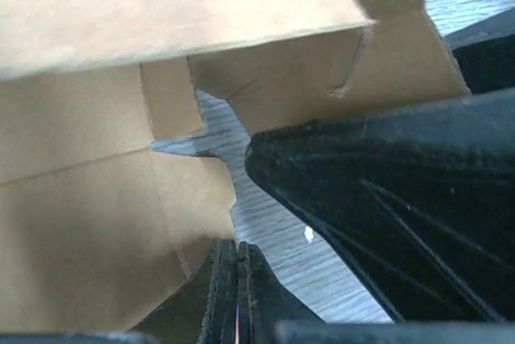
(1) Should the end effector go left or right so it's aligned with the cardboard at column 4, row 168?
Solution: left
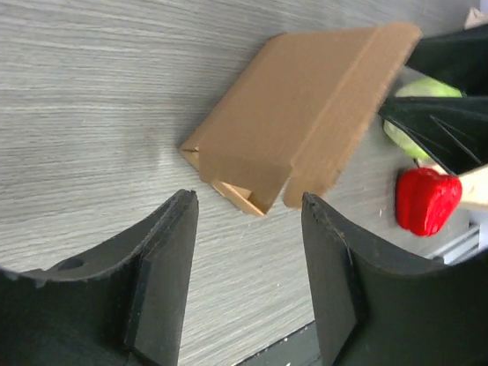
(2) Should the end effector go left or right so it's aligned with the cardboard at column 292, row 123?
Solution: right
